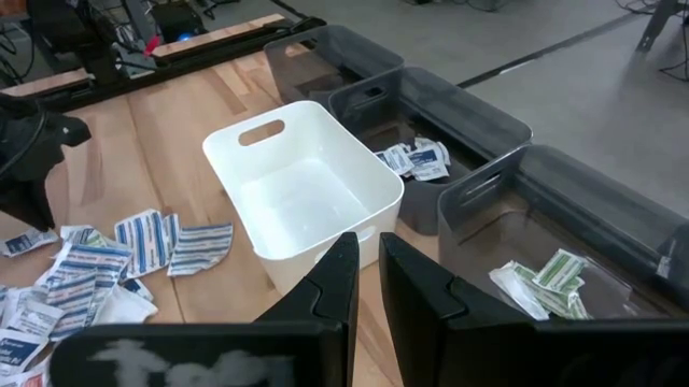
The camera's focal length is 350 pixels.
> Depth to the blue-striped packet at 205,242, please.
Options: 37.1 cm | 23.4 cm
37.1 cm
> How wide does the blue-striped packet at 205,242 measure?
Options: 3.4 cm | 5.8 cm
5.8 cm
